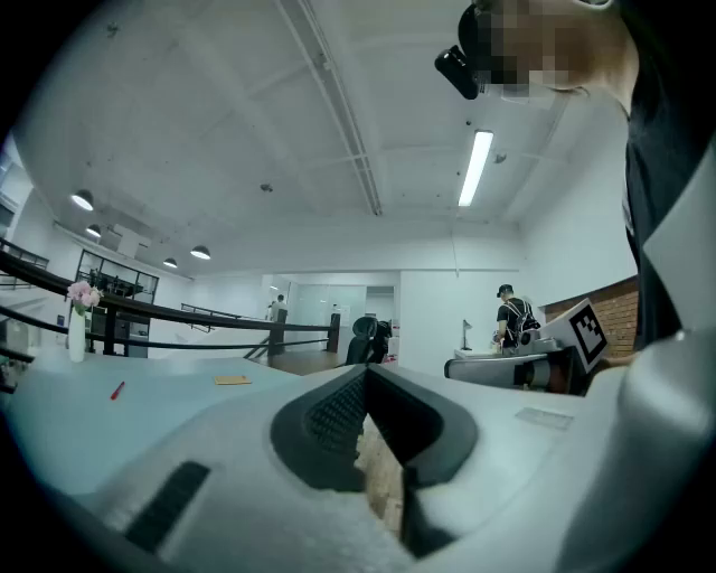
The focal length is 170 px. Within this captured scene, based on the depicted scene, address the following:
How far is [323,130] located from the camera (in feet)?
6.434

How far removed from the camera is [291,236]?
4.055 meters

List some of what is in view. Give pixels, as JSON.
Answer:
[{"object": "pen", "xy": [118, 390]}]

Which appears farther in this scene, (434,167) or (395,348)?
(395,348)

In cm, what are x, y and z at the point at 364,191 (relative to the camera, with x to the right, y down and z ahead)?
(-0.1, -173.0, 296.2)

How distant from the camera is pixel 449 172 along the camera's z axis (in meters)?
2.352

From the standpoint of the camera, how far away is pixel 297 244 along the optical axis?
3.977 m

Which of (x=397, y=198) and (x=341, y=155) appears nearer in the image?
(x=341, y=155)

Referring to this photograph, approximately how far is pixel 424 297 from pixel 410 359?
3.996 ft

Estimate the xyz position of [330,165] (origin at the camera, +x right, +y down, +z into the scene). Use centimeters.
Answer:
(-58.3, -206.1, 256.3)

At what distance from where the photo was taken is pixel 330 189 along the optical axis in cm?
318.4

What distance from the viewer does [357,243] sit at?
11.904 ft

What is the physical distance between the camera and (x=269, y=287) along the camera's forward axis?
453.6cm

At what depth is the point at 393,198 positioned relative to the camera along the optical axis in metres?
3.176

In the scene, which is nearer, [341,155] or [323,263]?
[341,155]

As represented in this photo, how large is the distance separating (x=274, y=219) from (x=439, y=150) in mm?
4220

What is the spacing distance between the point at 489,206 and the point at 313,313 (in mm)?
5784

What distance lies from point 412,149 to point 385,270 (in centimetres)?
217.0
